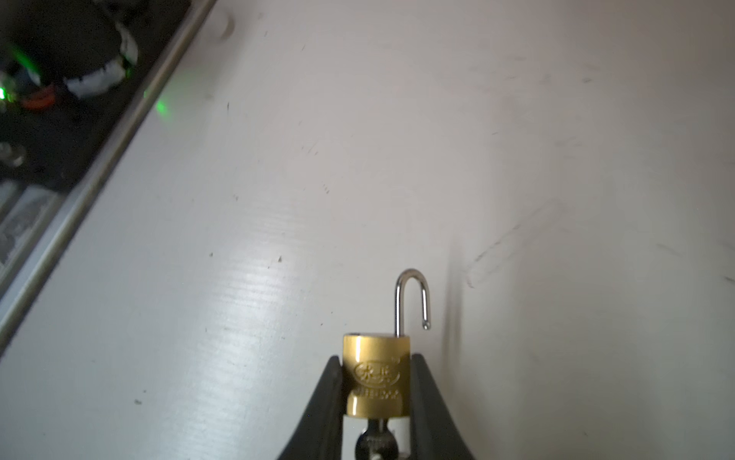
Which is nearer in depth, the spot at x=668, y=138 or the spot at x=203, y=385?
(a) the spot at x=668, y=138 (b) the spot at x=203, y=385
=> b
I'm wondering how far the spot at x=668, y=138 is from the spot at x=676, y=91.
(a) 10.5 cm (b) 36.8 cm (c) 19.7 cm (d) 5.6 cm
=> d
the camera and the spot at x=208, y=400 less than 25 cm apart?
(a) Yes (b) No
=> a
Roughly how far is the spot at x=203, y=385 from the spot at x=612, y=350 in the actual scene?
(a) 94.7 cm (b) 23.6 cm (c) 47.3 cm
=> b
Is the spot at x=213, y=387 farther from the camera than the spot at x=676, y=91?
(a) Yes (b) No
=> b
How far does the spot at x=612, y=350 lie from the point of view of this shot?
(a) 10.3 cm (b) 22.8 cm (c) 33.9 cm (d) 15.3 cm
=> d
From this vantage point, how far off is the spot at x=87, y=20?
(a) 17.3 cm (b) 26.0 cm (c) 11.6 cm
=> a
